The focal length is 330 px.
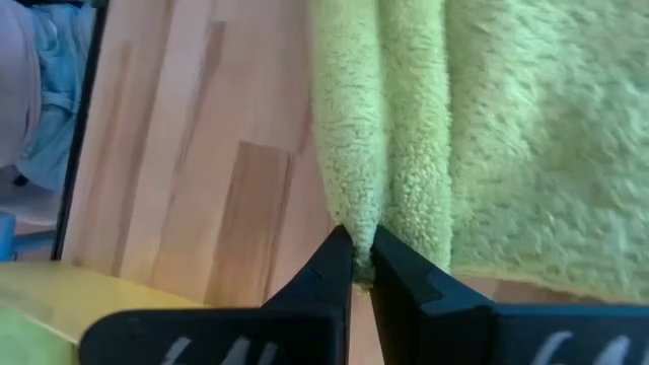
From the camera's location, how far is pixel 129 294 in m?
0.188

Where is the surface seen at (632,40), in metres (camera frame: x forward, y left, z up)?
(0.093, -0.087, 0.041)

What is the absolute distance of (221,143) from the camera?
17.9 centimetres

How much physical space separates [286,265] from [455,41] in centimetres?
11.2

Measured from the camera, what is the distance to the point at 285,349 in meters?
0.036

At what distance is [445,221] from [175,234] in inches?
6.15

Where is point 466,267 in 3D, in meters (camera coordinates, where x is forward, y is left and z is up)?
(0.105, -0.045, -0.027)

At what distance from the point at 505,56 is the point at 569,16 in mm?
20

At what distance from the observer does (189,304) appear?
0.573 feet

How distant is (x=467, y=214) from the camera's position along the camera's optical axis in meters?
0.104

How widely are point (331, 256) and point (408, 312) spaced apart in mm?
23

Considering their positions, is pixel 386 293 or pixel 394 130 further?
pixel 394 130

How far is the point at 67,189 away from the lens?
273mm

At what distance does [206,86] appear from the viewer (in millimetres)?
190

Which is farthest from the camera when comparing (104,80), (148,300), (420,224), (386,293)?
(104,80)

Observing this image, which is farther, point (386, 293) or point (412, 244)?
point (412, 244)

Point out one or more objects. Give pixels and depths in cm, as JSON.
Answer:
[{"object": "pale towel", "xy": [362, 228], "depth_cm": 9.7}]

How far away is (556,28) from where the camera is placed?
0.100m
